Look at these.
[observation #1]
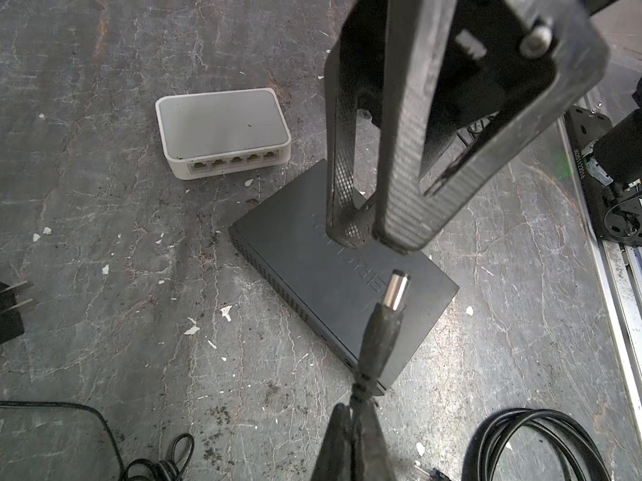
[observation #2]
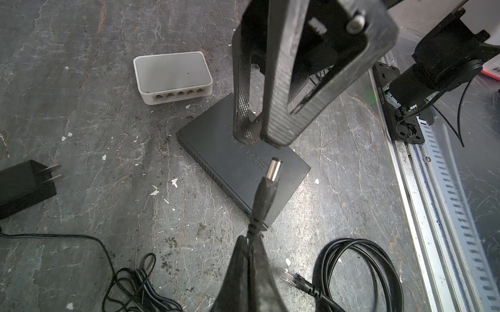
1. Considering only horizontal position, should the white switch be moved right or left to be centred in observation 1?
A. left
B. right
B
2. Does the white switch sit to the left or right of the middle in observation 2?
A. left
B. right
A
